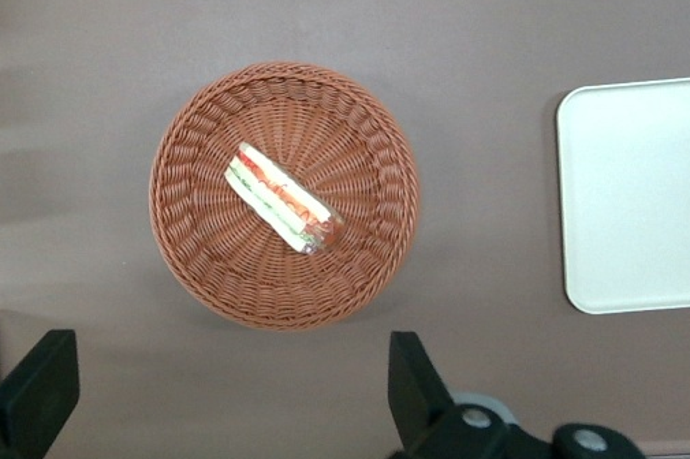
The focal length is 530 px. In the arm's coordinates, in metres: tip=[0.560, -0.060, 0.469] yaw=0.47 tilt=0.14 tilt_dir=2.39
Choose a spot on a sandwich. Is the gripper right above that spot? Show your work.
Sandwich: at (283, 198)
Spot straight below the gripper: (281, 210)
Offset right in the picture ≈ 0.002 m
Offset up in the picture ≈ 0.011 m
Picture right, in the arm's axes = (cos(yaw), sin(yaw)) = (cos(0.47), sin(0.47)) = (0.892, 0.453)
Picture up, in the arm's axes = (-sin(yaw), cos(yaw)) = (-0.453, 0.892)
Move = offset right × picture right + offset up × picture up = 0.002 × (0.892, 0.453) + 0.011 × (-0.453, 0.892) = (-0.003, 0.011) m
Target = tip + move = (0.560, -0.060) + (-0.003, 0.011) = (0.557, -0.049) m
Distance to move = √((-0.003)² + 0.011²) = 0.011 m
Lined up (within 0.02 m)? 0.011 < 0.02, so yes
